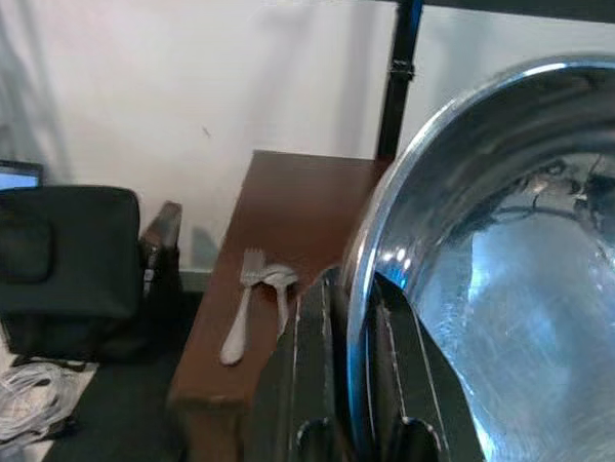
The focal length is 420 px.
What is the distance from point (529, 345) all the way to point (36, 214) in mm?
1115

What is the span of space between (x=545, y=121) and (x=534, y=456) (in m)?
0.098

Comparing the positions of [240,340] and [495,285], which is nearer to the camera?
[495,285]

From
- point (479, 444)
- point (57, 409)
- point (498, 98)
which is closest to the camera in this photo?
point (479, 444)

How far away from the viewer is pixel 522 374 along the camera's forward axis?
0.123m

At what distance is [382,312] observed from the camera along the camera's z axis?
3.19 inches

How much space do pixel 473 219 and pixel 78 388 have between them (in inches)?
45.04

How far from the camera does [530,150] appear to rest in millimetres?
130

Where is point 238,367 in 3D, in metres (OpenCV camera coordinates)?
(-0.056, 0.110, 0.337)

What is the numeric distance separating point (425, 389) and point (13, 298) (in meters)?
1.179

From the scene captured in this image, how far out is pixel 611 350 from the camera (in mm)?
131

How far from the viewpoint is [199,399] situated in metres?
0.314

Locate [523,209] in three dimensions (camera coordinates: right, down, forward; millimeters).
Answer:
(71, -7, 136)

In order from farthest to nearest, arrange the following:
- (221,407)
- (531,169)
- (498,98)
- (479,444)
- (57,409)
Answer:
(57,409) → (221,407) → (531,169) → (498,98) → (479,444)

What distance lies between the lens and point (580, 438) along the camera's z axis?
0.120m

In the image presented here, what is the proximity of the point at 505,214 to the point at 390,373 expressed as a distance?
3.35 inches

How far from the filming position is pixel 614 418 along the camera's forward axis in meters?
0.124

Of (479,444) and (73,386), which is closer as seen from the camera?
(479,444)

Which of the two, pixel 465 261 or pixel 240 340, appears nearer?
pixel 465 261

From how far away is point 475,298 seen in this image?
126 mm

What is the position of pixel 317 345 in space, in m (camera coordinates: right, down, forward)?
(0.002, 0.020, 0.074)

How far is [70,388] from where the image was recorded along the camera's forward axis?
1.012 m

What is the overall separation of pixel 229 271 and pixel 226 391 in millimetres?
158
